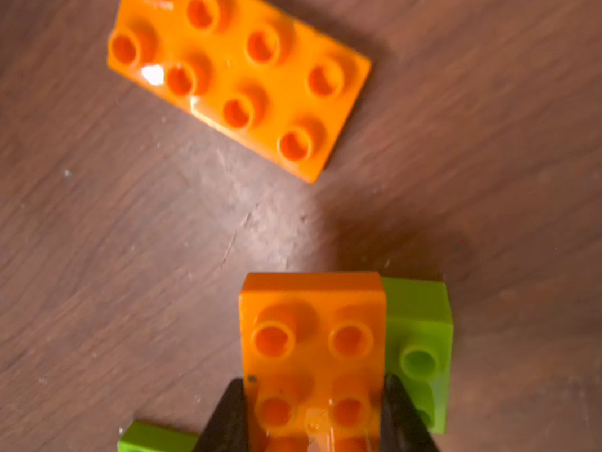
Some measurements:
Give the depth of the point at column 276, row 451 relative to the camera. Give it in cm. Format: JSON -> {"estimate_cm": 8.8}
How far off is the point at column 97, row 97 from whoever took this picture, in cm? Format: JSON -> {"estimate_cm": 11.7}
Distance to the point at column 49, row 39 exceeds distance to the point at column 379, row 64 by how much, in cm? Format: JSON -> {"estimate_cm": 2.0}
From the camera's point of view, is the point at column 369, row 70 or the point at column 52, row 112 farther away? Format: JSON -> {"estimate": "point at column 52, row 112"}
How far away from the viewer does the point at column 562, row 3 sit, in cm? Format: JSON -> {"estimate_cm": 7.9}
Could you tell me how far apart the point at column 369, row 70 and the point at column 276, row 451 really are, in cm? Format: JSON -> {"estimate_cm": 8.4}
